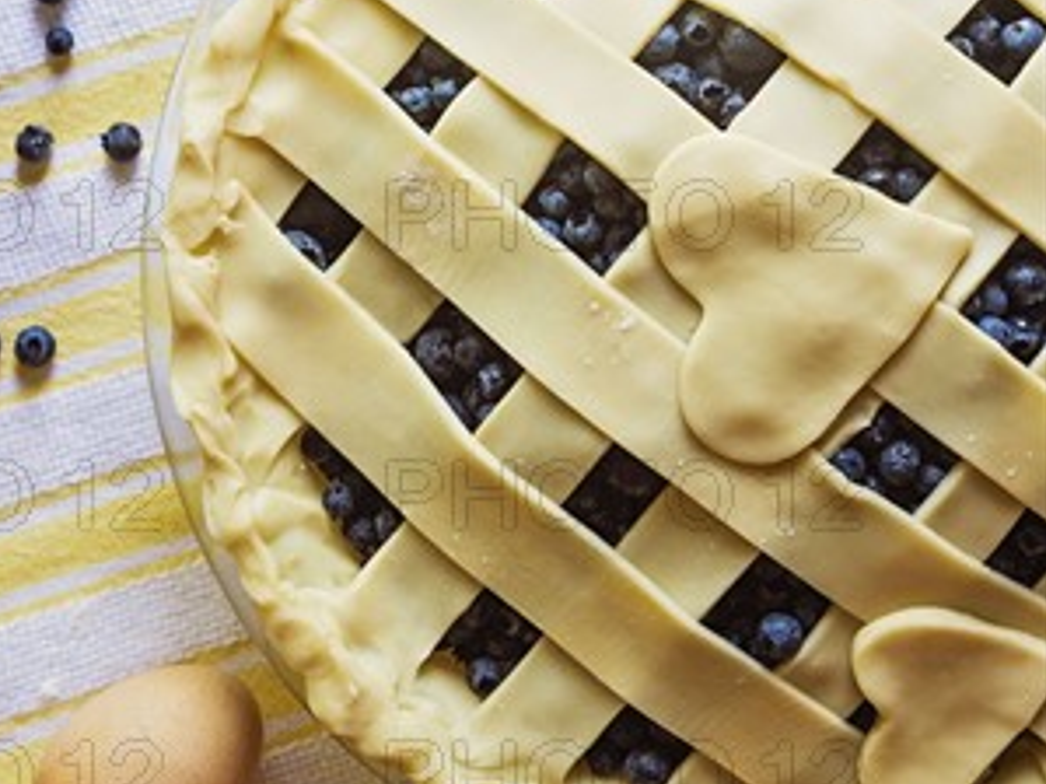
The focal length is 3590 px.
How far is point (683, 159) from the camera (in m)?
0.74
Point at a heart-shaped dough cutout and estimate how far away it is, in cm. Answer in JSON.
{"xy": [788, 288], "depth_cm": 74.2}
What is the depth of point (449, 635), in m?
0.78
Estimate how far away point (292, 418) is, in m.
0.78
